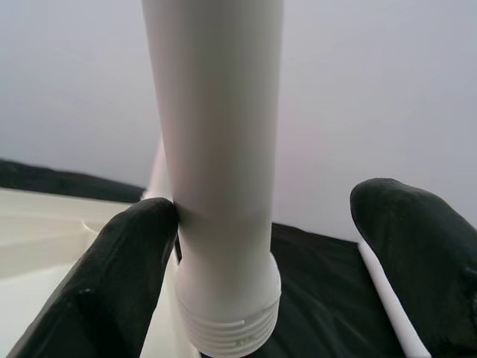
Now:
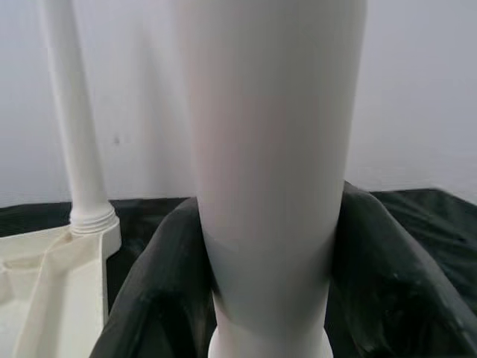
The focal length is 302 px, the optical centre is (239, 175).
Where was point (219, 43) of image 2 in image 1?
out of view
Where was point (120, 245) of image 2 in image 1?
hidden
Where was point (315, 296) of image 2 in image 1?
on the gripper
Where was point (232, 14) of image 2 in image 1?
out of view
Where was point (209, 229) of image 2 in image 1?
moved
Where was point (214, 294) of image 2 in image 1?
on the gripper
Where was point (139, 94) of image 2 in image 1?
hidden
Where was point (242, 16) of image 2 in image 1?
out of view
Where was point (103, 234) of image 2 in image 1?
hidden
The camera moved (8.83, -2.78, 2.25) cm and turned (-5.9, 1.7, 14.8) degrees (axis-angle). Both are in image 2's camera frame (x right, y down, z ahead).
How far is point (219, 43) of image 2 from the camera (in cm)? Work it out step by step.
In image 1: out of view, so can't triangulate
Estimated depth ≈ 5.4 cm
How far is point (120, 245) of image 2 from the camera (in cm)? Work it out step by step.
In image 1: hidden, so can't triangulate
Estimated depth ≈ 39.6 cm
